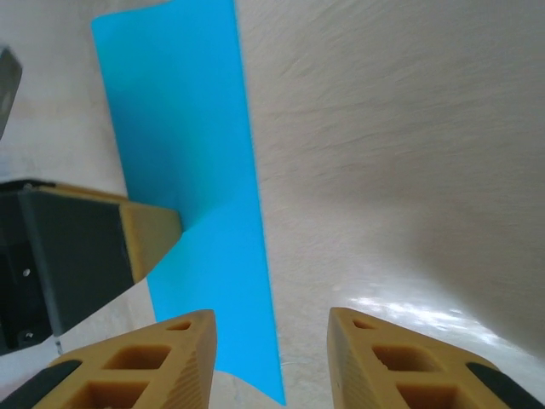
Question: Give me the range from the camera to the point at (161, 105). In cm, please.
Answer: ~17.9 cm.

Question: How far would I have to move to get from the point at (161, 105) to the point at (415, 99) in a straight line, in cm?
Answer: ~13.5 cm.

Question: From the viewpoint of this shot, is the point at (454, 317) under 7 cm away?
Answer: Nope.

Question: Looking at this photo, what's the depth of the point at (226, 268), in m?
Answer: ~0.174 m.

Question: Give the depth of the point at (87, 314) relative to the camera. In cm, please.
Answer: ~13.8 cm.

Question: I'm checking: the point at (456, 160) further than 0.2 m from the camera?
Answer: Nope.

